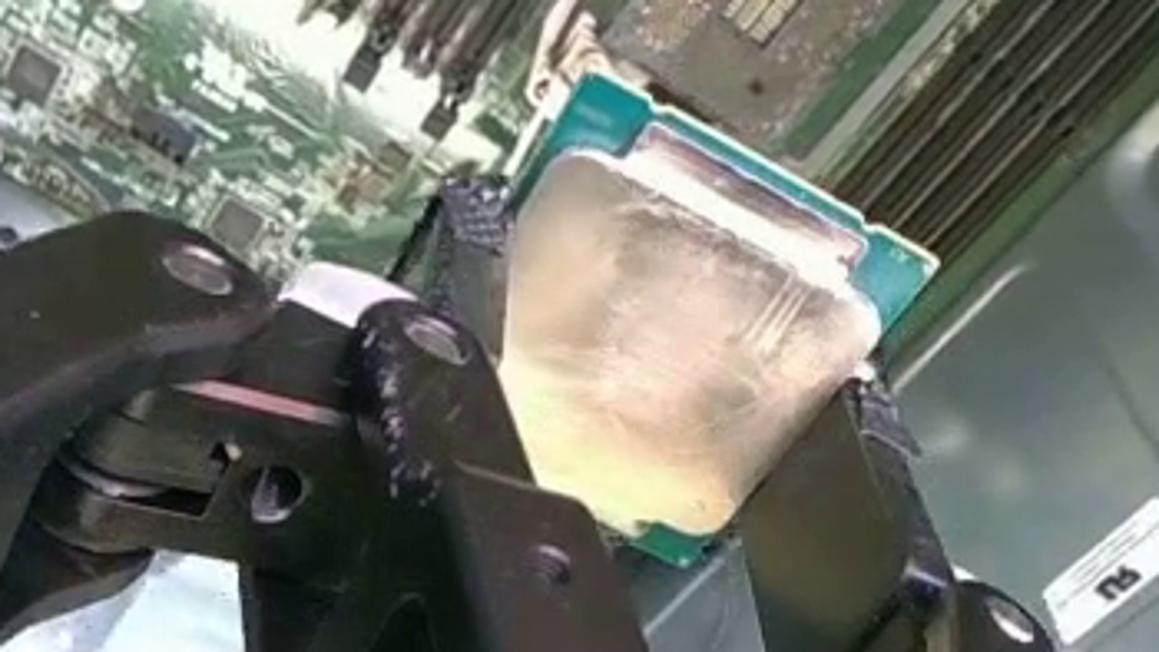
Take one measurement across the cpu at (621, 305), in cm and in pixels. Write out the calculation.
Real size ≈ 4.1 cm
Edges: (507, 240), (814, 416)
Size in the image = sqrt((814 - 507)^2 + (416 - 240)^2) = 354 px
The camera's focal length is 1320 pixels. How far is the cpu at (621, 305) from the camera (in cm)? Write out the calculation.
Distance = focal length * real size / size in the image = 1320 * 4.1 / 354 = 15.3 cm
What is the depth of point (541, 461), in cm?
15.4
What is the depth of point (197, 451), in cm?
10.2
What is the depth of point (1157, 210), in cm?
29.5
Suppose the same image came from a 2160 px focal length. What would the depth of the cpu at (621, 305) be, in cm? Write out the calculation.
Distance = focal length * real size / size in the image = 2160 * 4.1 / 354 = 25.0 cm
